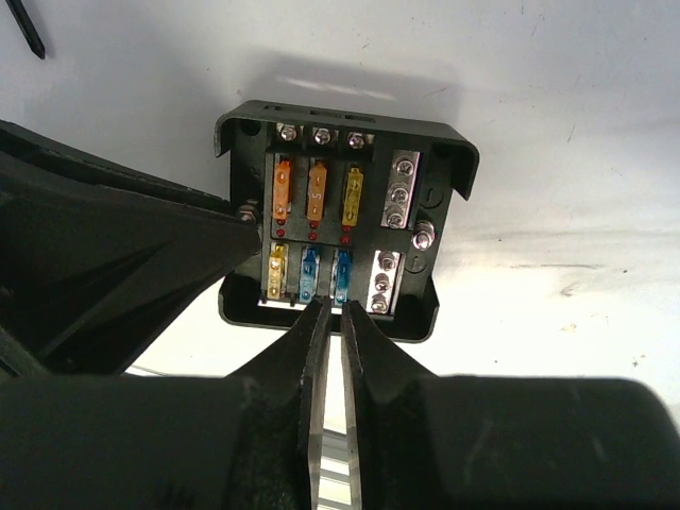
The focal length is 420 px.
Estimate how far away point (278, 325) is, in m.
0.175
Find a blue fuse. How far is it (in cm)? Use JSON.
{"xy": [343, 268], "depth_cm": 16.6}
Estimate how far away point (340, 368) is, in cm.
22.7
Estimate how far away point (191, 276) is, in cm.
13.5
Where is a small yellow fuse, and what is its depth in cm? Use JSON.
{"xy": [355, 180], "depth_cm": 14.8}
